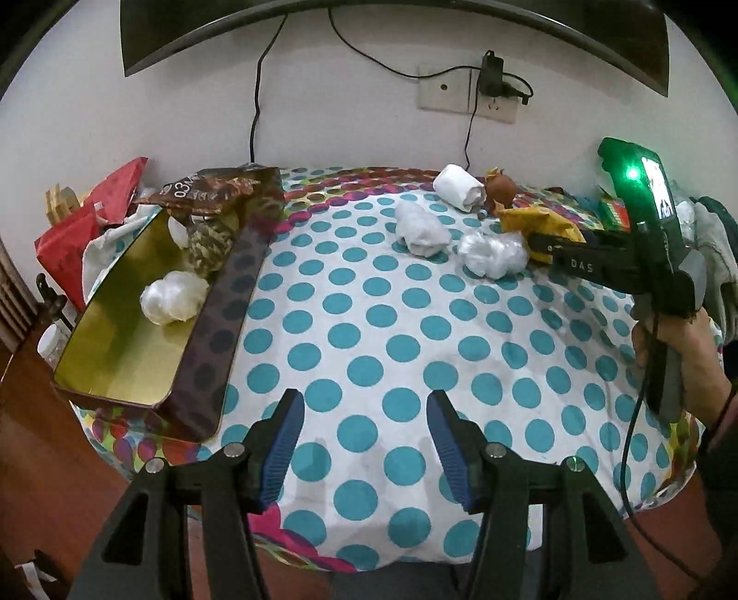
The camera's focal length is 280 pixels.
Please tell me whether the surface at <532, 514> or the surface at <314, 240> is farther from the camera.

The surface at <314, 240>.

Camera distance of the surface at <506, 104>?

31.8 cm.

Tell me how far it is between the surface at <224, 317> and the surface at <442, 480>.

17.6 cm.

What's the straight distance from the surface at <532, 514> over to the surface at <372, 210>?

34.2 cm.

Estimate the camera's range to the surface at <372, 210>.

33.2 cm.

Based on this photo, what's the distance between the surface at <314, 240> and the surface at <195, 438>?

22.3 cm.

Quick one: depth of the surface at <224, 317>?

18.3 cm.

